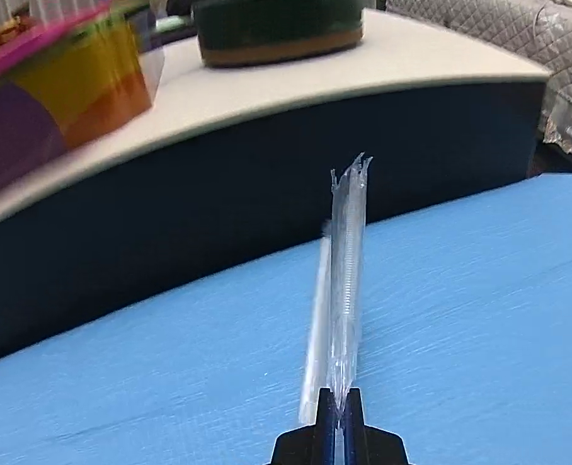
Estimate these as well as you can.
- Is the spot at (x=236, y=346) located more distant from the camera compared to the spot at (x=400, y=200)?
- no
- Find the depth of the spot at (x=107, y=169). Use mm. A rough figure will do.
- 205 millimeters
- The spot at (x=21, y=340) is how far from the spot at (x=283, y=415)? Use mm. A rough figure will do.
- 222 millimeters
- I need to know if the spot at (x=283, y=415) is closer than 100 millimeters to the camera.
- no
- dist the spot at (x=107, y=169) to the spot at (x=236, y=346)? Use mm. A rough figure will do.
- 126 millimeters
- Depth of the spot at (x=21, y=340) from the viewer? Use mm. A rough figure will do.
- 246 millimeters
